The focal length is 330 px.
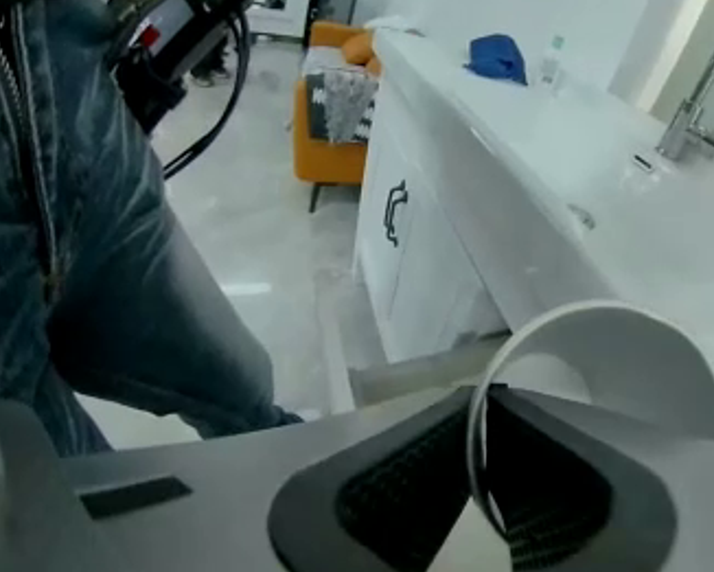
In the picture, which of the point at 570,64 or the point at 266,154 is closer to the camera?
the point at 570,64

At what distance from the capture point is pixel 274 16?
10.674 feet

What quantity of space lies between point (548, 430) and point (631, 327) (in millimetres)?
54

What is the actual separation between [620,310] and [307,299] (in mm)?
1097

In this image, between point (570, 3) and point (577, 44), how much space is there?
0.15 metres

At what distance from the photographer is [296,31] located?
10.797ft

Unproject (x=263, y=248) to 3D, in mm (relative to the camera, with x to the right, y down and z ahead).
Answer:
(-350, -132, 1289)

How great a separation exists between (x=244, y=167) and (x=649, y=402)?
5.834 feet

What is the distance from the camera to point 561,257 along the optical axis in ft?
0.54

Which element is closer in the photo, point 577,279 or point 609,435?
point 609,435

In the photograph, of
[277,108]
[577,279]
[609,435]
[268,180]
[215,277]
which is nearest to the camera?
[609,435]

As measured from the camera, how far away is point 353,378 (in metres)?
0.32

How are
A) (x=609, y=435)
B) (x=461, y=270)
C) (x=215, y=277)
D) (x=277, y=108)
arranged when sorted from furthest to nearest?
(x=277, y=108) > (x=215, y=277) > (x=461, y=270) > (x=609, y=435)

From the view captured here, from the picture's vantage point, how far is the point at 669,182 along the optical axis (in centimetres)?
32.7

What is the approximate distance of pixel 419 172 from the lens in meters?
0.49

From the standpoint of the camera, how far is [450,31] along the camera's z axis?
4.274 ft

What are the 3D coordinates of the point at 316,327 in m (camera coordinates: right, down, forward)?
(-0.127, 0.129, 1.084)

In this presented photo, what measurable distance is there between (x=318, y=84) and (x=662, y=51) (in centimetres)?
106.3

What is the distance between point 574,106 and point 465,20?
1031 mm

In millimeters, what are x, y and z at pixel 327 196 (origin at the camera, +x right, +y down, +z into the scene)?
(-146, -400, 1512)

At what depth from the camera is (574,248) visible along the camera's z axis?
15.3 centimetres

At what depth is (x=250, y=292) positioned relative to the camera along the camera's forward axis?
1.16 metres

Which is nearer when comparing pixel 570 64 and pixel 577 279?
pixel 577 279
